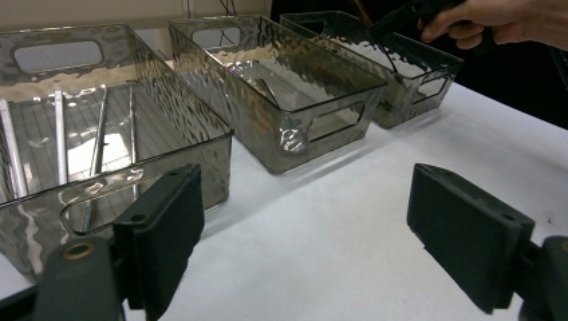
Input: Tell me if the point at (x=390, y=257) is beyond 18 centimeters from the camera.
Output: yes
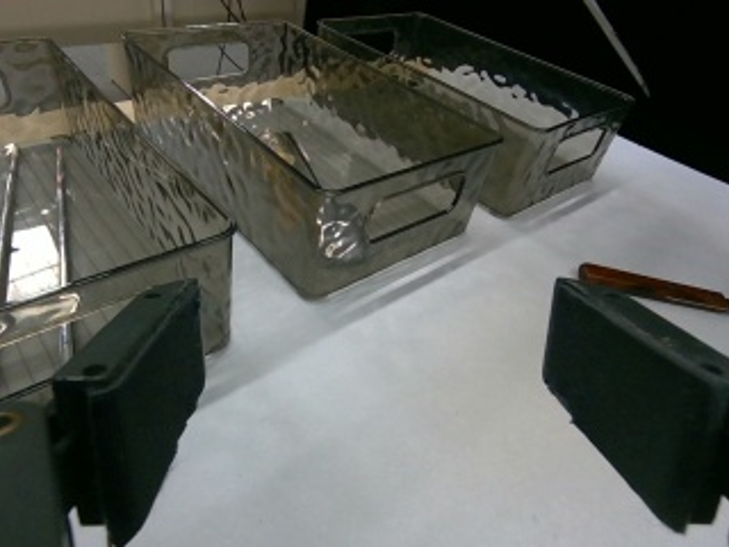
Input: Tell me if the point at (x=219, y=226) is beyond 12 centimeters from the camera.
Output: yes
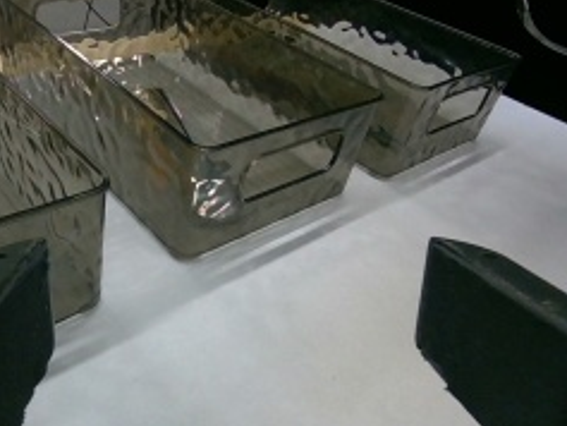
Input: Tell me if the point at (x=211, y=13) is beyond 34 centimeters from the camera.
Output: yes
